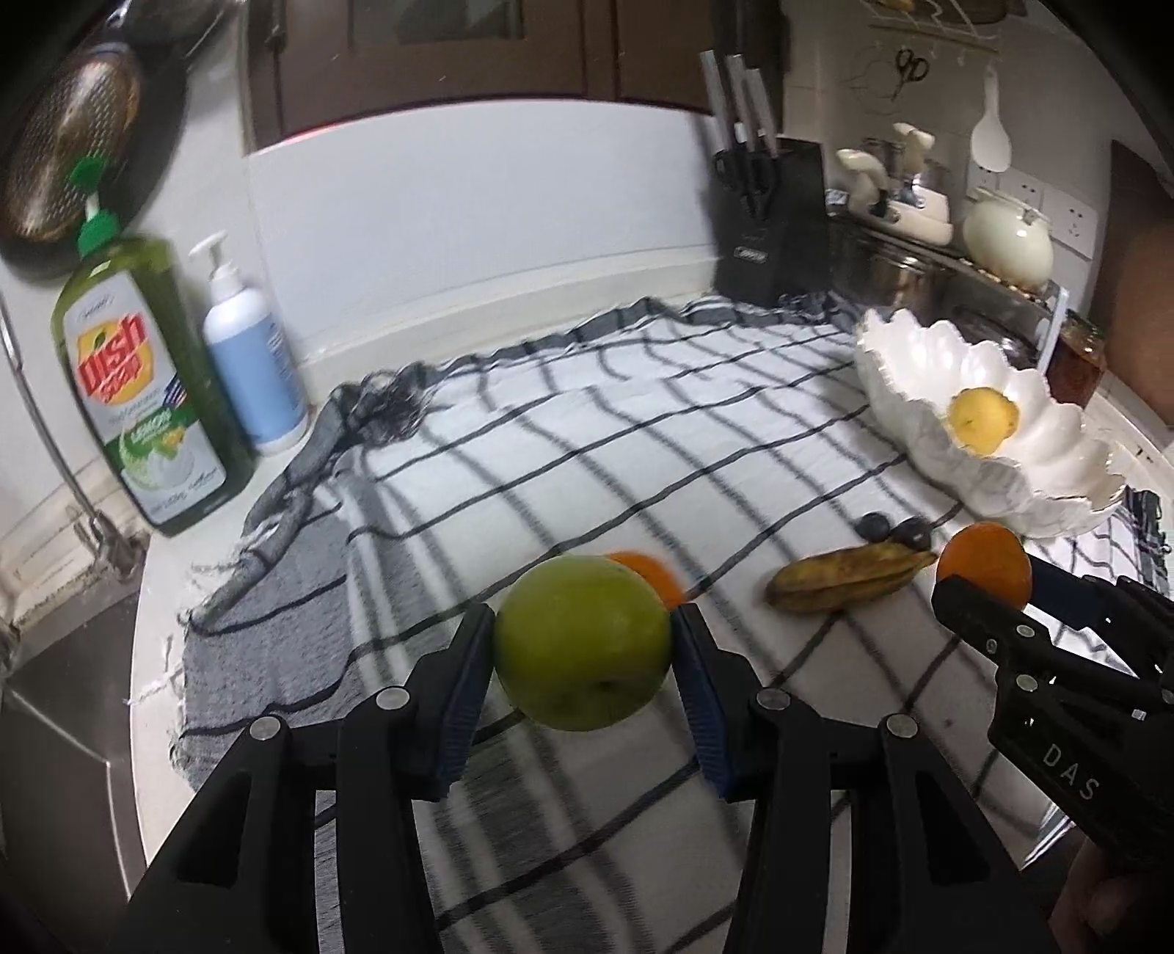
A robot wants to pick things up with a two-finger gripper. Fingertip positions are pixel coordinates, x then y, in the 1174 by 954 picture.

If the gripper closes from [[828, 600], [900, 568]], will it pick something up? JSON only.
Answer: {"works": false, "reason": "too_narrow"}

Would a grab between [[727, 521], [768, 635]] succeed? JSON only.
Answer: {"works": false, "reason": "slips"}

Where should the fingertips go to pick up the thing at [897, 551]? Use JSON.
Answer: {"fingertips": [[837, 545], [897, 625]]}

